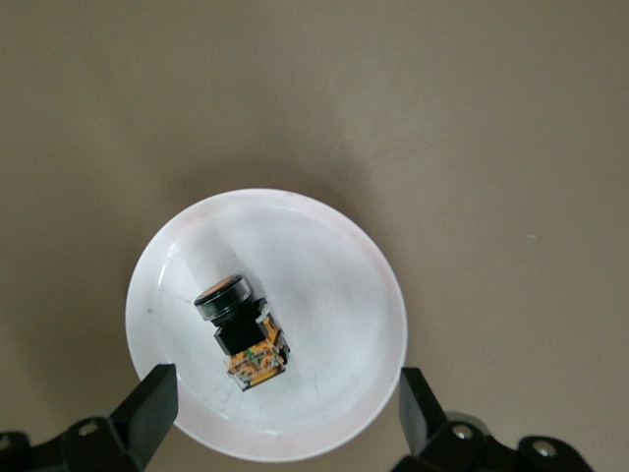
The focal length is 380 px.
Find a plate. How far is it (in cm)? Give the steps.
Location: (334, 285)
Edges: (183, 211), (351, 437)
Size in pixels = √((351 - 183)² + (437 - 211)²) = 282 px
Actual size ≈ 18.2 cm
Depth = focal length · actual size / size in pixels = 380 · 18.2 / 282 = 24.5 cm
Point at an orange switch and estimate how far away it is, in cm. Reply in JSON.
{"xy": [241, 331], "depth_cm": 22.8}
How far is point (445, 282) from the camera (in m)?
0.247
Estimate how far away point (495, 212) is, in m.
0.238
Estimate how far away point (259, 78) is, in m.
0.238
